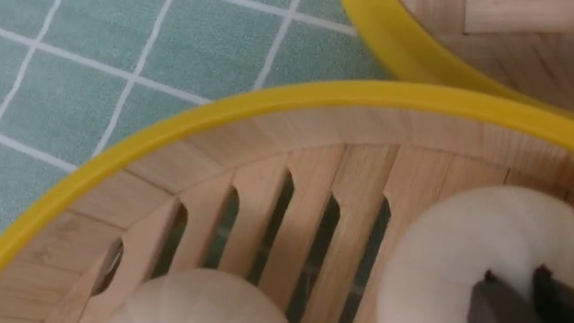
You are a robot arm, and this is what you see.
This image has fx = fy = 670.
Prompt: Which one is farther, camera-wise: the surface at 228,40 or the surface at 41,298?
Response: the surface at 228,40

Prompt: Is the surface at 267,49 farther from the camera than the surface at 109,251, or is it the other way around?
Response: the surface at 267,49

Prompt: What's the distance to the surface at 349,248 from the camera position? I need it in cm.
Response: 18.1 cm

Prompt: From the camera, how far is the surface at 51,293? I need it in cm.
Response: 18.6 cm

Prompt: What's the depth to the surface at 182,253? I need it in cm.
Response: 19.1 cm

Prompt: What distance separates the surface at 41,298 from the surface at 349,248? I need it in cm.
Response: 8.7 cm

